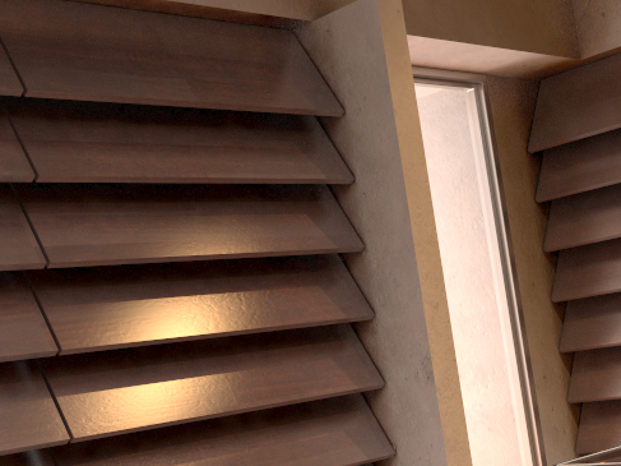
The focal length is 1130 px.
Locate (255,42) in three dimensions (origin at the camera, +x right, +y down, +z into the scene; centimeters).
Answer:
(-15, -52, 314)

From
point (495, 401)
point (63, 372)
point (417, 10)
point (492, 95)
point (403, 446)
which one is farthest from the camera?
point (492, 95)

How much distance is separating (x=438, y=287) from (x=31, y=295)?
43.2 inches

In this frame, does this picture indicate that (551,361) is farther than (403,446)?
Yes

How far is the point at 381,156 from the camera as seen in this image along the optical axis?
3.07m

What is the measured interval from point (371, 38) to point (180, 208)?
28.7 inches

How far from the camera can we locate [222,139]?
292cm

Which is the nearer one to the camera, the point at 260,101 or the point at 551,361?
the point at 260,101

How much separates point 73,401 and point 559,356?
7.39 feet

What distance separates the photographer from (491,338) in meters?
3.98

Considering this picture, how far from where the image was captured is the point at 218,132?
9.62 feet

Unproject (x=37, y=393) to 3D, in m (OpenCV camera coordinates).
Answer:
(-0.59, 0.35, 2.43)

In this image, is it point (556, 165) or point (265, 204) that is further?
point (556, 165)

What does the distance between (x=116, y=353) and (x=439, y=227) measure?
158cm

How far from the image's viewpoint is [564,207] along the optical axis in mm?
4248

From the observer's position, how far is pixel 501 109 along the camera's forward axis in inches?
166

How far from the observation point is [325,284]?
10.0ft

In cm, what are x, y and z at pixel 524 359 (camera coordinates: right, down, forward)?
(77, 46, 405)

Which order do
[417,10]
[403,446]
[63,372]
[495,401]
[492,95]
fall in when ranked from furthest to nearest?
[492,95] → [495,401] → [417,10] → [403,446] → [63,372]

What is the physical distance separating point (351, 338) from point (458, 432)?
0.39 metres

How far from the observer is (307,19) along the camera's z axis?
3234mm

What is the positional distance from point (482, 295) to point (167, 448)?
66.0 inches

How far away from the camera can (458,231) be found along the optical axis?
13.0ft
